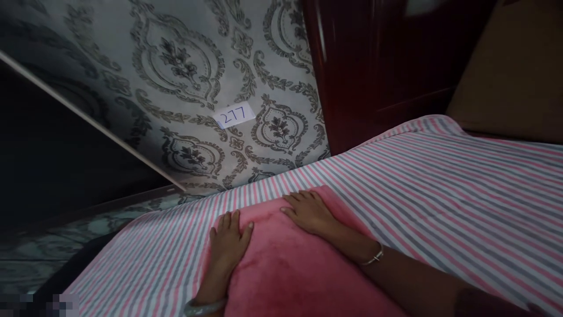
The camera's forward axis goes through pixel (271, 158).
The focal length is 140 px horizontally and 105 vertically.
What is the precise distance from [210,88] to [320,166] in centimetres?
51.1

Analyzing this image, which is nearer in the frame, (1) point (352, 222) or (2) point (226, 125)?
(1) point (352, 222)

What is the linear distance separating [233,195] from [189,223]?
0.627 feet

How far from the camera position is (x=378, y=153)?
1.795ft

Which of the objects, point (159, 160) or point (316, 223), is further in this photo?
point (159, 160)

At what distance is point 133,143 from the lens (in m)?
0.473

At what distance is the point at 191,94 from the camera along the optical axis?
412 mm

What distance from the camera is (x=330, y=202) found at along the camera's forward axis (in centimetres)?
34.6

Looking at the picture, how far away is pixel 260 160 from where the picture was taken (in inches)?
23.66

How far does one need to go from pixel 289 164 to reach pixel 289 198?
0.275 m

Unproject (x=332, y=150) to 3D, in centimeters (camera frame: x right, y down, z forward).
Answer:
(27.2, -5.0, 63.1)

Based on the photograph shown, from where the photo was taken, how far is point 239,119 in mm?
480

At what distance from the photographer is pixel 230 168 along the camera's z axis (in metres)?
0.598

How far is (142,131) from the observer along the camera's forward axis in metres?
0.455

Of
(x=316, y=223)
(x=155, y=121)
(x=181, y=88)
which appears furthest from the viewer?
(x=155, y=121)

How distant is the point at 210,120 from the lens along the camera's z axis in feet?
1.532

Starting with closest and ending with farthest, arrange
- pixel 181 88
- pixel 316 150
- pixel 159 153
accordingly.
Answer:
pixel 181 88 → pixel 159 153 → pixel 316 150

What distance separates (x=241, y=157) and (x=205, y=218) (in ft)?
1.031

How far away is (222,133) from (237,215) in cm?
35.2

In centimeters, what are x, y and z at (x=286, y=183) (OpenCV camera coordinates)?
(5.9, 12.4, 54.0)

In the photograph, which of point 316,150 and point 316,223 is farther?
point 316,150

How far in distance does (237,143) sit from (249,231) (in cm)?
37.0

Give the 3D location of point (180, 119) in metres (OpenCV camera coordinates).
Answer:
(-0.289, -0.164, 0.450)
